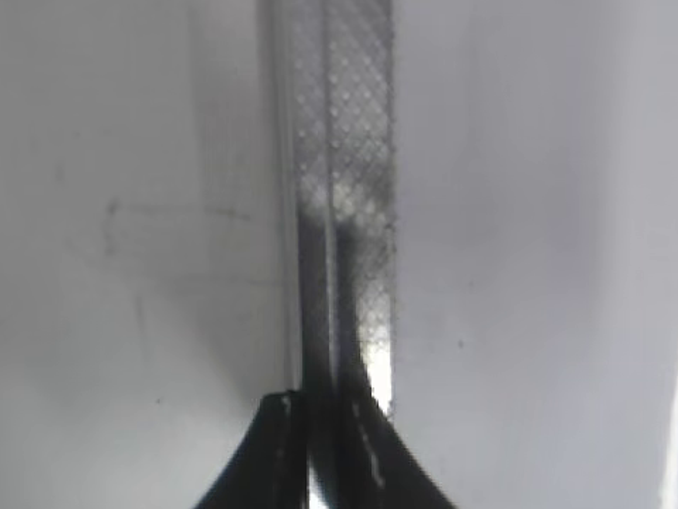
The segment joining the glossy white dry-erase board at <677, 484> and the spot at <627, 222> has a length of 5.5 centimeters.
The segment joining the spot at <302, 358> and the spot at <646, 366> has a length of 6.3 centimeters.
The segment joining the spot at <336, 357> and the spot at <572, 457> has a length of 5.1 centimeters.
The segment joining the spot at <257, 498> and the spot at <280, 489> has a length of 0.4 centimeters.
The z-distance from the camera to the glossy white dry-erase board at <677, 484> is 13.9 centimeters.
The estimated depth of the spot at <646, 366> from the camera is 13.1 centimeters.
